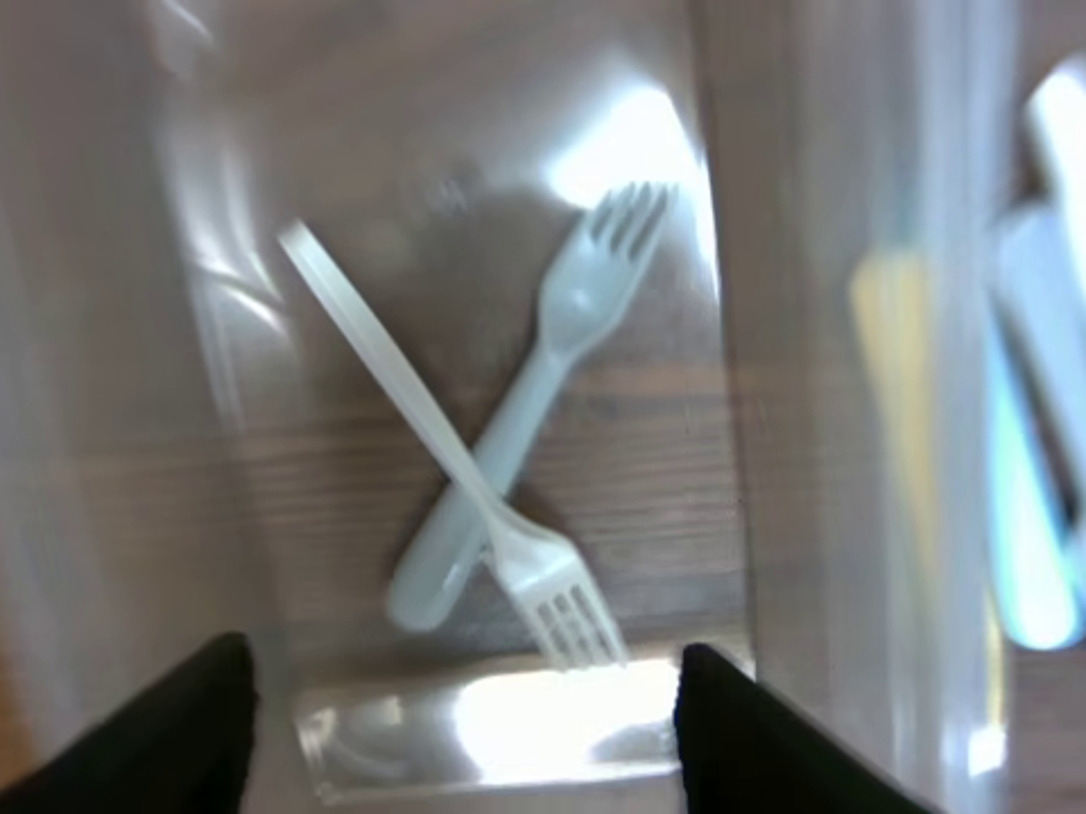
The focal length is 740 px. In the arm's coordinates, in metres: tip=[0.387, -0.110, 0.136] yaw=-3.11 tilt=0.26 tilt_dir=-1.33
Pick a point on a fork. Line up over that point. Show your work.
Fork: at (539, 566)
Where the gripper would land: (490, 426)
Gap right in the picture ≈ 0.017 m
Gap up in the picture ≈ -0.049 m
Picture right, in the arm's axes = (cos(yaw), sin(yaw)) = (cos(-3.11), sin(-3.11)) = (-1.000, -0.032)
Picture up, in the arm's axes = (-sin(yaw), cos(yaw)) = (0.032, -1.000)
Move = gap right · picture right + gap up · picture up = 0.017 · (-1.000, -0.032) + (-0.049) · (0.032, -1.000) = (-0.019, 0.048) m
Goal = tip + move = (0.387, -0.110) + (-0.019, 0.048) = (0.368, -0.062) m
Length of the move = √((-0.019)² + 0.048²) = 0.052 m
Lined up already (within 0.02 m)? 0.052 ≥ 0.02, so no
